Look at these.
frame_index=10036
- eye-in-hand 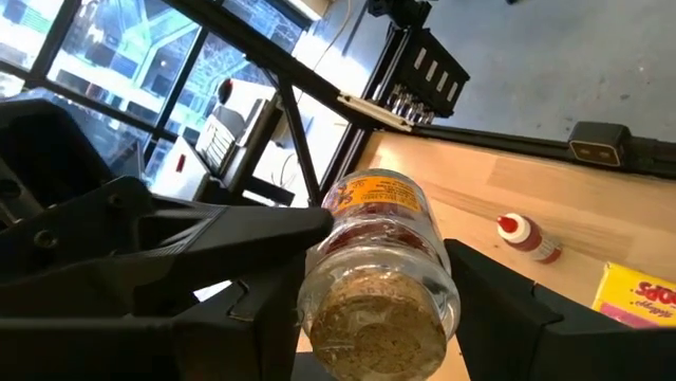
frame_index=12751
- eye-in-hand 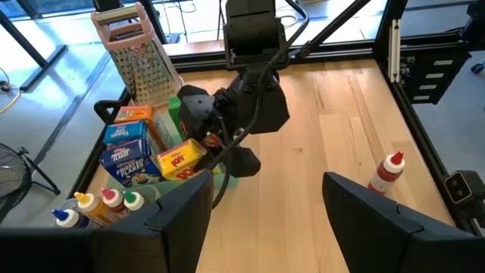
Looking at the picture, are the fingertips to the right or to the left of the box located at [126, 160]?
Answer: Right
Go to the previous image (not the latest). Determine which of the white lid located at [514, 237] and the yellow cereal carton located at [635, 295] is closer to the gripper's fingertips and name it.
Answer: The yellow cereal carton
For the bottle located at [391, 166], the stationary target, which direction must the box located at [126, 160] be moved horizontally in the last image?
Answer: Right
